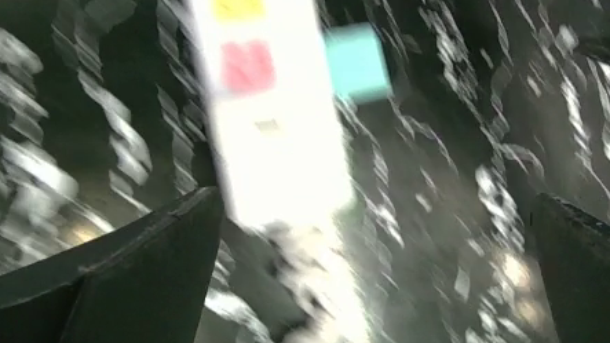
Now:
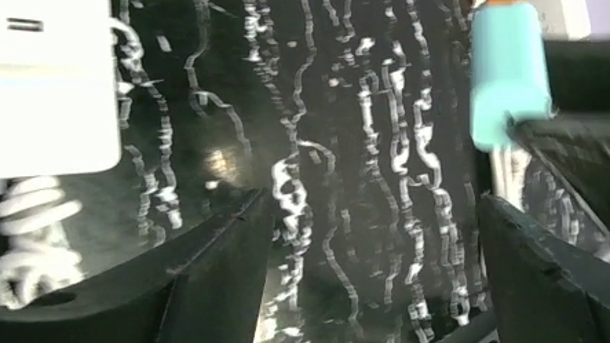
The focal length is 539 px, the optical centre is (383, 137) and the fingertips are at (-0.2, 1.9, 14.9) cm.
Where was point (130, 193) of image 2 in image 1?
[360, 220]
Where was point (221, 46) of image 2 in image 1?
[417, 73]
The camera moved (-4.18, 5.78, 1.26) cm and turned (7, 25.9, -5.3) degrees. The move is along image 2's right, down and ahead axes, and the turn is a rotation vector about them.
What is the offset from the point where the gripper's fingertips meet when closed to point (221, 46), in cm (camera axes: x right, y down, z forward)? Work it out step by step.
Same point in image 1: (417, 73)
Lens distortion: small
Corrected for the turn = (417, 73) rotated by (-7, -25.9, 5.3) degrees = (166, 130)
Shift in y = 130 - 46 = 84 px
Pixels from centre = 130 - 137 = -7 px
Depth = (focal length * move down - pixels from centre * move ahead) / shift = (539 * 5.78 - (-7) * 1.26) / 84 = (3115.42 - (-8.82)) / 84 = 3124.24 / 84 = 37.2 cm
Right of the camera = (x - centre x) * depth / focal length = (221 - 383) * 37.2 / 539 = -11.2 cm
Down from the camera = (y - centre y) * depth / focal length = (46 - 137) * 37.2 / 539 = -6.3 cm
Offset = (right, down, depth) - fingertips = (-11.2, -6.3, 37.2) - (-0.2, 1.9, 14.9) = (-11.0, -8.2, 22.3) cm
Is that point where the fingertips would close? no
